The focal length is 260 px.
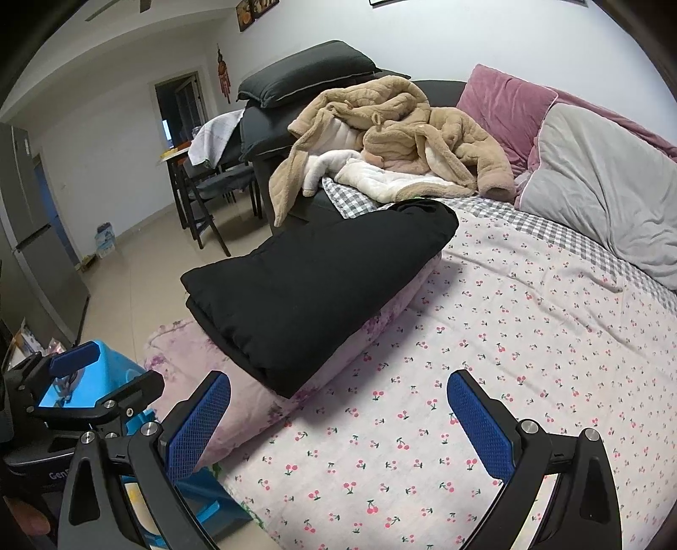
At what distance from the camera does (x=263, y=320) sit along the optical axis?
10.39 inches

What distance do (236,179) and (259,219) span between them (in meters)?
0.548

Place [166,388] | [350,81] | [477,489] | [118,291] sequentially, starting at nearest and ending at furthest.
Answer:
[477,489]
[166,388]
[350,81]
[118,291]

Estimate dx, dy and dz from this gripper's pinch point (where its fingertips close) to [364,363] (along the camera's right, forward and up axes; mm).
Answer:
(35, 249, -62)

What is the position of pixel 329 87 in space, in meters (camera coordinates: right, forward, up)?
(-0.048, 0.914, 0.964)

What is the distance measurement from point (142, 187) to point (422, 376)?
154.68 inches

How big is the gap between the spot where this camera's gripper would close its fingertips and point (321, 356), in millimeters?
139

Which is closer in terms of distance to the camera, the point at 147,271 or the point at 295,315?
the point at 295,315

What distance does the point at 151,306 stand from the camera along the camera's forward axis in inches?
48.76

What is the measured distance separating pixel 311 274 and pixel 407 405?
21.1 centimetres

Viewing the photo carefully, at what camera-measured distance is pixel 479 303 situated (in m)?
0.428

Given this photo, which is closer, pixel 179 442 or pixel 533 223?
pixel 179 442

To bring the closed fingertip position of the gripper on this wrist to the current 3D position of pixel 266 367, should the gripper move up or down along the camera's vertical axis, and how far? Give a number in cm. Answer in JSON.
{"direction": "down", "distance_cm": 3.1}

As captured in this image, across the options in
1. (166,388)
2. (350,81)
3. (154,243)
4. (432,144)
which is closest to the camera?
(166,388)

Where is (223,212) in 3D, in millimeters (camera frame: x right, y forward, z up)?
(-1082, 2164, 789)

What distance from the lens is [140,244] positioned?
2.135 m

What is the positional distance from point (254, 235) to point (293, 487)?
1.611 metres

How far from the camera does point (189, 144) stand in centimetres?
160.6

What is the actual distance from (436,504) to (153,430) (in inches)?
11.59

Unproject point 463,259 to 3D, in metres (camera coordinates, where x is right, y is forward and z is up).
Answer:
(0.270, 0.518, 0.080)

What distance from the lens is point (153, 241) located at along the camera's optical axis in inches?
81.51

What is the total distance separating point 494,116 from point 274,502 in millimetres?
1255

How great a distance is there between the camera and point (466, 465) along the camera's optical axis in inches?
9.35

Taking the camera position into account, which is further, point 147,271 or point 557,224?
point 147,271

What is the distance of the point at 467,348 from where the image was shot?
0.367 meters

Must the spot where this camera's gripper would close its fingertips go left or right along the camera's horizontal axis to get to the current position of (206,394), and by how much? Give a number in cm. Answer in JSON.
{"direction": "left", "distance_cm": 5.4}

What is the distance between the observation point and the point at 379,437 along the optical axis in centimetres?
28.7
